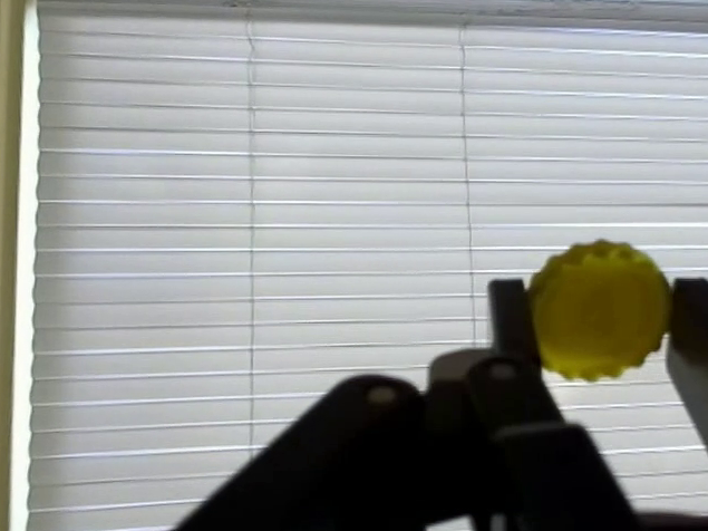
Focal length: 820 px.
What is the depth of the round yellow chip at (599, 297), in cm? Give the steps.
Actual span ≈ 2.7 cm
Edge pixels: (588, 243), (615, 374)
Apparent span = √((615 - 588)² + (374 - 243)²) = 134 px
Depth = focal length · actual span / apparent span = 820 · 2.7 / 134 = 16.5 cm
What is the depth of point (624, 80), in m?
0.79
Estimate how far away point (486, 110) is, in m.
0.76
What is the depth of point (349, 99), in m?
0.74
